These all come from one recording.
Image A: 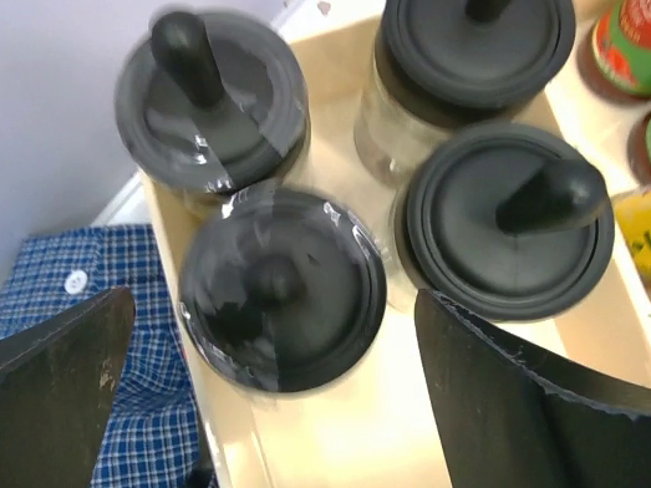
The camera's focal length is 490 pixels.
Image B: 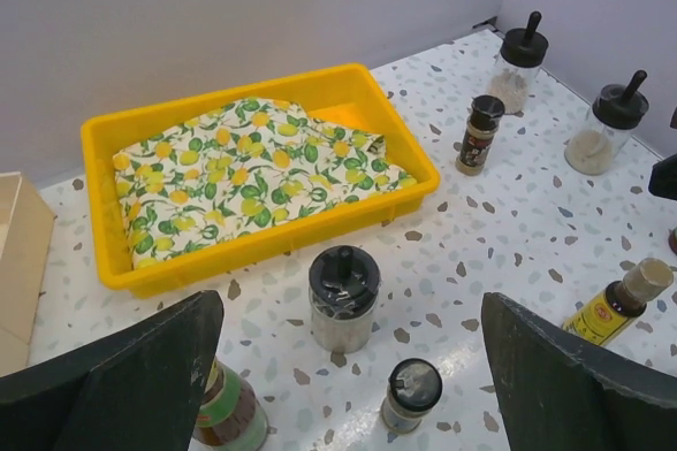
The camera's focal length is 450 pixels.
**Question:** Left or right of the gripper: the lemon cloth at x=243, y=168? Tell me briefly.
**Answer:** Should be left.

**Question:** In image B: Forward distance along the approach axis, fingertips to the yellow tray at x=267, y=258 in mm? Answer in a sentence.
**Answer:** The yellow tray at x=267, y=258 is 239 mm ahead.

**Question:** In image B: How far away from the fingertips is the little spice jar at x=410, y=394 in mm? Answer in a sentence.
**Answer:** The gap is 218 mm.

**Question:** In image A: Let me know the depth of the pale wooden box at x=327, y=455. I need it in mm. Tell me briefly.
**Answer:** Looks like 235 mm.

